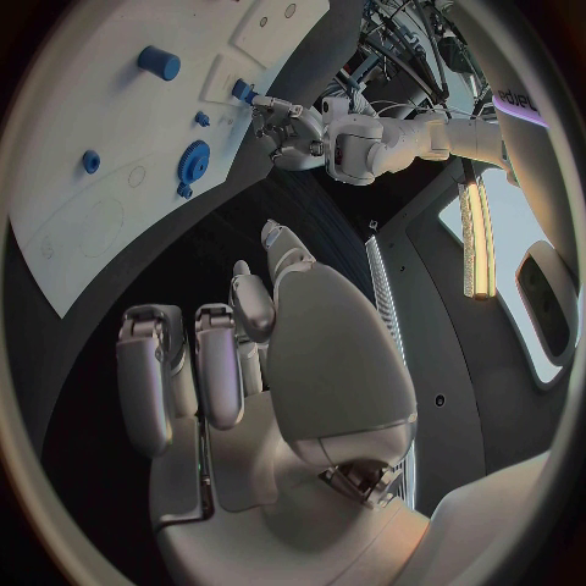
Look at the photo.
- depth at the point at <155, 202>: 0.18 m
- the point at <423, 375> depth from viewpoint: 1.03 m
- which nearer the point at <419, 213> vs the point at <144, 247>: the point at <144, 247>
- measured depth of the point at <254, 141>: 0.35 m
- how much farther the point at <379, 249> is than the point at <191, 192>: 2.27 m
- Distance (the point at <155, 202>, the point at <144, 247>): 0.08 m
